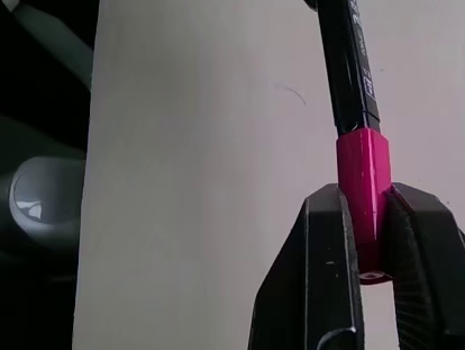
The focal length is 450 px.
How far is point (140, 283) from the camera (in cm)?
17.2
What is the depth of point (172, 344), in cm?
15.7
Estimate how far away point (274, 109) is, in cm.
19.0
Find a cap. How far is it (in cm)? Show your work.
Location: (363, 196)
Edges: (361, 127), (372, 282)
Size in the image = sqrt((372 - 361)^2 + (282 - 127)^2) = 155 px
Physical size ≈ 3.3 cm
Distance from the camera = focal length * physical size / size in the image = 450 * 3.3 / 155 = 9.6 cm
